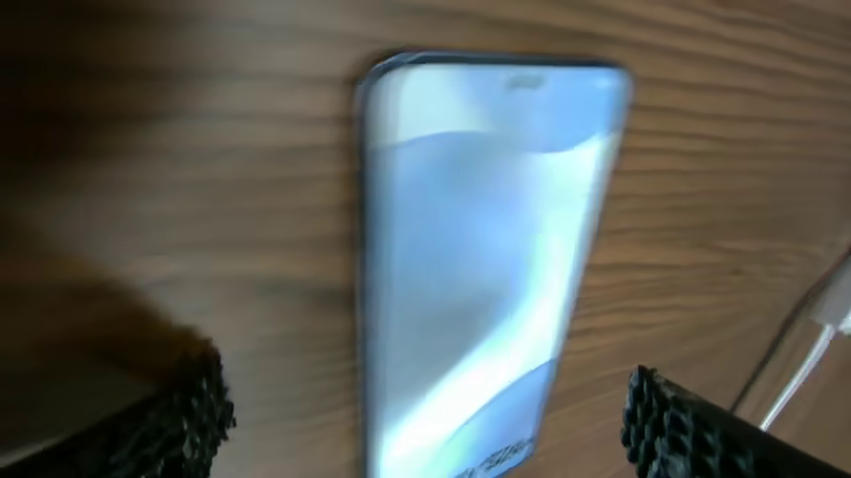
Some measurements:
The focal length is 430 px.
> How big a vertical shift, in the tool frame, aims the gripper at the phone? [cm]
You need 5.1 cm up.
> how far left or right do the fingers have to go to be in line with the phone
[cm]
Roughly 1.5 cm to the right for the phone.
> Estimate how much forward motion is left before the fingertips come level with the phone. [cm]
That'd be 3.0 cm.
